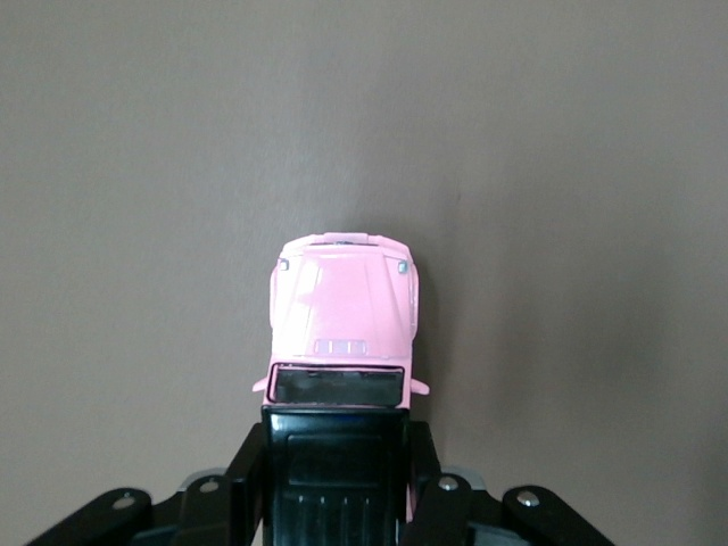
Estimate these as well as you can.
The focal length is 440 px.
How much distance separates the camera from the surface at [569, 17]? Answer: 18 cm.
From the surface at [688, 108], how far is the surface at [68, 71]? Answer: 27 cm.
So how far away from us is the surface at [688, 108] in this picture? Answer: 18 cm.
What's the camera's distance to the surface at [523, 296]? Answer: 19 cm.
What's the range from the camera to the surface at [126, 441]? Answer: 20 cm.
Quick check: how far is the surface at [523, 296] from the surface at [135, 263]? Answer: 17 cm.
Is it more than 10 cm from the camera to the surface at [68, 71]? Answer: Yes.
